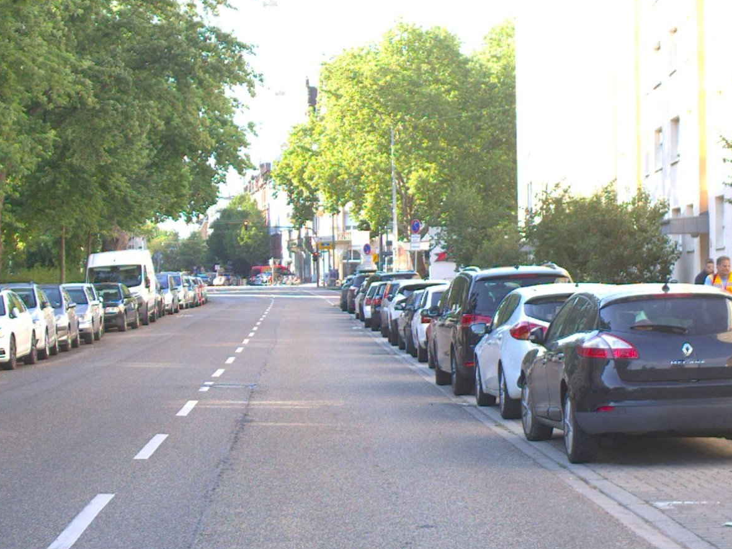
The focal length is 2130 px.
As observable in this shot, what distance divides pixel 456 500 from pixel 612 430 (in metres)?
2.61

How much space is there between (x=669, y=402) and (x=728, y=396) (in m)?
0.47

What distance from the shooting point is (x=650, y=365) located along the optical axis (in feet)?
56.3

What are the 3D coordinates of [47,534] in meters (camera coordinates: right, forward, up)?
(-1.90, 12.62, -1.54)

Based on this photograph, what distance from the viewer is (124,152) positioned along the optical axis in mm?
76465

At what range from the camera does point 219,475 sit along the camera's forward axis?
16.7 metres

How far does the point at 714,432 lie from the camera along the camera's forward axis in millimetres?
17001

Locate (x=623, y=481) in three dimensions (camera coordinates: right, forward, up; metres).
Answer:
(1.99, 16.43, -1.58)

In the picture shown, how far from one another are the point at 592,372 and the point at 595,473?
0.87 meters

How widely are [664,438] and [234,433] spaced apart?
526cm

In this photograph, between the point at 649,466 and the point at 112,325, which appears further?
the point at 112,325

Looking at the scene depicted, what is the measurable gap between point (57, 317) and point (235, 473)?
26000mm

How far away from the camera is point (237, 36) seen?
238 feet

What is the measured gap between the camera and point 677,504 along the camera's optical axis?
1453 cm

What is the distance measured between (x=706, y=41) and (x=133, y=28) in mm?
22559

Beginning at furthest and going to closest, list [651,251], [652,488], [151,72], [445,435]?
[151,72] → [651,251] → [445,435] → [652,488]

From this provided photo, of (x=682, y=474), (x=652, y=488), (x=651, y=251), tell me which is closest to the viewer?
(x=652, y=488)

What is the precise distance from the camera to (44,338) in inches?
1524

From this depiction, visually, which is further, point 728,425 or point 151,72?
point 151,72

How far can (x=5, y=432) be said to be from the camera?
20679 millimetres

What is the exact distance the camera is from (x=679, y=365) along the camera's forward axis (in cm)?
1711

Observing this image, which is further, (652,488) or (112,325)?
(112,325)

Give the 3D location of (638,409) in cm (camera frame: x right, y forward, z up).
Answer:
(218, 1702, -107)
